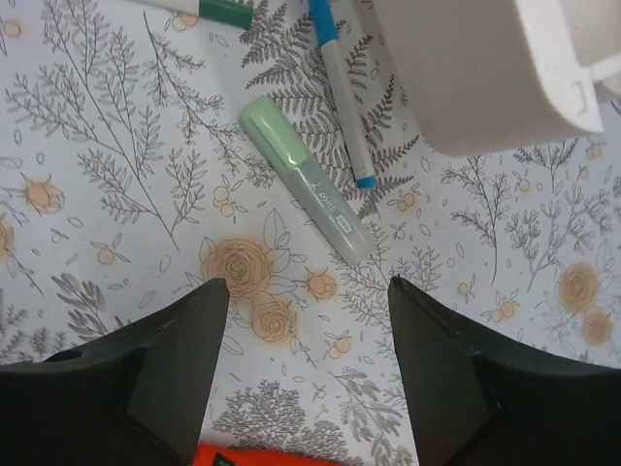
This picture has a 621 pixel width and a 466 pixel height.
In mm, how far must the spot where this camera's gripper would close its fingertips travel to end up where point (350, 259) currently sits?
105

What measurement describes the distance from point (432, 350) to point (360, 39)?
0.216 metres

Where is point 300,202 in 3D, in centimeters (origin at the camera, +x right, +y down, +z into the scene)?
(-0.7, -2.2, 24.6)

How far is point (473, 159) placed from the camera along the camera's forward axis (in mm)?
270

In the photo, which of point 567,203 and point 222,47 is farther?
point 567,203

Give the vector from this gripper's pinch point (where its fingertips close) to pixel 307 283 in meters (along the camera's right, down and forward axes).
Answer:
(-0.001, 0.012, 0.102)

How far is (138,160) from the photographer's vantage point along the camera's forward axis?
0.223 m

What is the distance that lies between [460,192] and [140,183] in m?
0.212

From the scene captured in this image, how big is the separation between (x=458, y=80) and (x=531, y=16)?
0.036 m

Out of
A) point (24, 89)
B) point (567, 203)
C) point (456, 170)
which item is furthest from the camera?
point (567, 203)

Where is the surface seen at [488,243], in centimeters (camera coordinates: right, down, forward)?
(13.0, 0.4, 27.8)

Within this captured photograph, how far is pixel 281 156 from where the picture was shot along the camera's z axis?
232 mm

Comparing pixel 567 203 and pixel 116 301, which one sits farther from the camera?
pixel 567 203

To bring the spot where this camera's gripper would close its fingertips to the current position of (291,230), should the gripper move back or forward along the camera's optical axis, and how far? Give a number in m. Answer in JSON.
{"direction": "forward", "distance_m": 0.097}

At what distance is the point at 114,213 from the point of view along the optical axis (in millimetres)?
223

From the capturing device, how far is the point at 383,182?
10.11 inches

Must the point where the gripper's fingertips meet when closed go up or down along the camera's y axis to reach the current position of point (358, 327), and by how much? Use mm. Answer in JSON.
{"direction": "down", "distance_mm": 43}

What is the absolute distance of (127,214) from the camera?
225 millimetres

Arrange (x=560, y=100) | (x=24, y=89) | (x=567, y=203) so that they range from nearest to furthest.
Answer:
(x=560, y=100) → (x=24, y=89) → (x=567, y=203)

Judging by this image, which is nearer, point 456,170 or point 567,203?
point 456,170

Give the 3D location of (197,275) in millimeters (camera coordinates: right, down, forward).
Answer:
(-70, 23, 236)

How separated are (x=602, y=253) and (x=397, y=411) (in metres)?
0.206

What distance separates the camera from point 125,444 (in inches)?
2.81

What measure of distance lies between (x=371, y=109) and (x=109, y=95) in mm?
159

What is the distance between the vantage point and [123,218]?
22.4 centimetres

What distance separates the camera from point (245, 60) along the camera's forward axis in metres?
0.231

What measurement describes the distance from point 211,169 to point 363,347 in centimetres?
15.6
